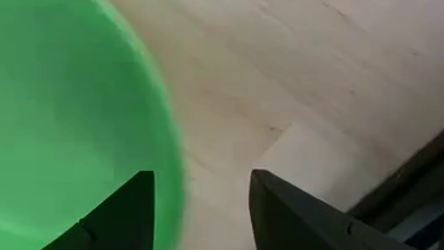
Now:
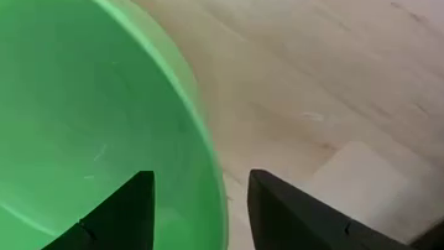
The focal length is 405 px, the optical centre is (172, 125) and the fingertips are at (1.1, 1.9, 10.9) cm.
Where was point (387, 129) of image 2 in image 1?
[322, 112]
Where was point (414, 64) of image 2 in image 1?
[342, 55]
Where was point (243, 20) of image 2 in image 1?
[202, 16]
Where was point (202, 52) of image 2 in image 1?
[166, 44]
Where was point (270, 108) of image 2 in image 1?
[225, 94]
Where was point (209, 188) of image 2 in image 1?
[172, 171]
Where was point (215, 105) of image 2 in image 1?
[178, 93]
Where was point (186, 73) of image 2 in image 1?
[154, 66]
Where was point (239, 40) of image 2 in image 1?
[198, 34]
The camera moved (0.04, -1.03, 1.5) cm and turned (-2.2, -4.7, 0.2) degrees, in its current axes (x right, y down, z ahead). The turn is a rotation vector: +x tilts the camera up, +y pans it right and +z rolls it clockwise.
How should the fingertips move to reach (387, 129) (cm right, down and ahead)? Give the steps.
Same point in image 1: (322, 112)
Lens distortion: small
Without the rotation = (322, 112) rotated by (2.2, 4.7, -0.2) degrees = (361, 95)
Shift in y = 95 - 129 = -34 px
Pixels from centre = 95 - 125 = -30 px
Depth = (focal length * move down - pixels from centre * move ahead) / shift = (405 * (-1.03) - (-30) * 1.5) / (-34) = (-417.15 - (-45)) / (-34) = -372.15 / (-34) = 10.9 cm
Right of the camera = (x - centre x) * depth / focal length = (387 - 172) * 10.9 / 405 = 5.8 cm
Down from the camera = (y - centre y) * depth / focal length = (129 - 125) * 10.9 / 405 = 0.1 cm
From the fingertips = (right, down, depth) - fingertips = (5.8, 0.1, 10.9) - (1.1, 1.9, 10.9) = (4.7, -1.8, 0.0) cm
Between the fingers? maybe
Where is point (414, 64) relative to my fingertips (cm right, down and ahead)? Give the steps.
Same point in image 1: (342, 55)
Lens distortion: small
Without the rotation = (342, 55) rotated by (2.2, 4.7, -0.2) degrees = (384, 35)
Shift in x = 384 - 414 = -30 px
Pixels from centre = 384 - 172 = 212 px
Depth = (focal length * move right - pixels from centre * move ahead) / shift = (405 * 0.04 - 212 * 1.5) / (-30) = (16.2 - 318) / (-30) = -301.8 / (-30) = 10.1 cm
Right of the camera = (x - centre x) * depth / focal length = (414 - 172) * 10.1 / 405 = 6.0 cm
Down from the camera = (y - centre y) * depth / focal length = (64 - 125) * 10.1 / 405 = -1.5 cm
From the fingertips = (right, down, depth) - fingertips = (6.0, -1.5, 10.1) - (1.1, 1.9, 10.9) = (4.9, -3.4, -0.8) cm
Between the fingers? no
